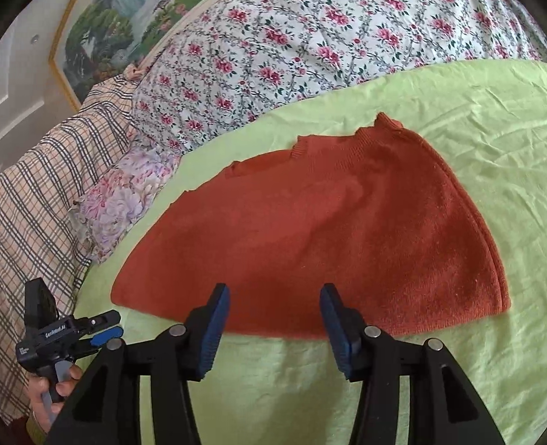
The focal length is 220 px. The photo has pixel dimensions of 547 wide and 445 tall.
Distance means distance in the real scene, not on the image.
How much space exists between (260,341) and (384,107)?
380mm

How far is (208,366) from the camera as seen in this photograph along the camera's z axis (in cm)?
6.9

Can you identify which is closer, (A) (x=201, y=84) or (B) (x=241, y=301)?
(B) (x=241, y=301)

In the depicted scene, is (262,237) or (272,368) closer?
(272,368)

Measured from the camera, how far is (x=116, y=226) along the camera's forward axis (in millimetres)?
575

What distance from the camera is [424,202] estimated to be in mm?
144

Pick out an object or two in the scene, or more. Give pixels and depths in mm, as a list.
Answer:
- pale floral pillow (120, 195): 592 mm

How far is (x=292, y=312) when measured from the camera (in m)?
0.156

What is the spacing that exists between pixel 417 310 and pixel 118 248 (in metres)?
0.675

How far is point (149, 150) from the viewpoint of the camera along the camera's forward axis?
0.700 m

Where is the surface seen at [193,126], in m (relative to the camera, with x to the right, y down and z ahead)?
(-0.241, -0.292, 0.600)

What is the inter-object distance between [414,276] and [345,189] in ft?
0.401

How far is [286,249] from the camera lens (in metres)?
0.200

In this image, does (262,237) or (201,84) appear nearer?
(262,237)

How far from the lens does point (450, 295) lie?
0.092 metres

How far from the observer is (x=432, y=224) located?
127 millimetres

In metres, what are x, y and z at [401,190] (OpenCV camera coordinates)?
(0.112, -0.029, 0.171)

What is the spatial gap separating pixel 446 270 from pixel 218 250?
215 millimetres
